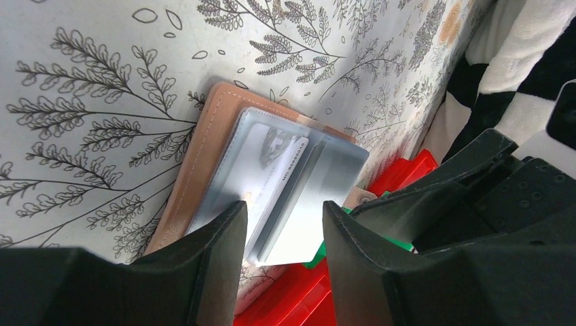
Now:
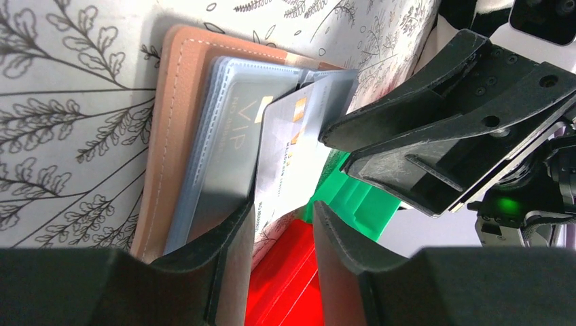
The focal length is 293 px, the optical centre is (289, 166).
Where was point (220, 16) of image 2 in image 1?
[246, 77]
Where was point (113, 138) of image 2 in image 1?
[156, 152]
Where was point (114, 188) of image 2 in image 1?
[147, 192]
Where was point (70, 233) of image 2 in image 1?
[109, 221]
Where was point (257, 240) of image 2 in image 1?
[255, 273]
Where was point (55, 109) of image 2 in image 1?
[125, 126]
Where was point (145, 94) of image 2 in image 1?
[184, 125]
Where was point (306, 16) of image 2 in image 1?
[315, 82]
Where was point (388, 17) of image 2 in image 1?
[393, 89]
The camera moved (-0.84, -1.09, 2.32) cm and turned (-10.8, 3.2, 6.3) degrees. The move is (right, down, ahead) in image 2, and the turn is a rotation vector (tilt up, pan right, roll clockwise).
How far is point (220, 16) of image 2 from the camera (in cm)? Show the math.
Match in image 1: (246, 77)
Lens distortion: small
Corrected for the turn = (246, 77) rotated by (10.8, -3.2, -6.3) degrees = (211, 18)
Disparity in x = 211 - 220 = -9 px, too small to triangulate
Estimated depth ≈ 8.7 cm
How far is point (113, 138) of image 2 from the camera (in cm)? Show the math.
Match in image 1: (156, 152)
Lens distortion: small
Corrected for the turn = (156, 152) rotated by (10.8, -3.2, -6.3) degrees = (128, 111)
Disparity in y = 111 - 138 = -27 px
Pixels from centre = 111 - 166 = -55 px
Depth = (focal length · move down - pixels from centre · move ahead) / disparity = (293 · (-1.09) - (-55) · 2.32) / (-27) = (-319.37 - (-127.6)) / (-27) = -191.77 / (-27) = 7.1 cm
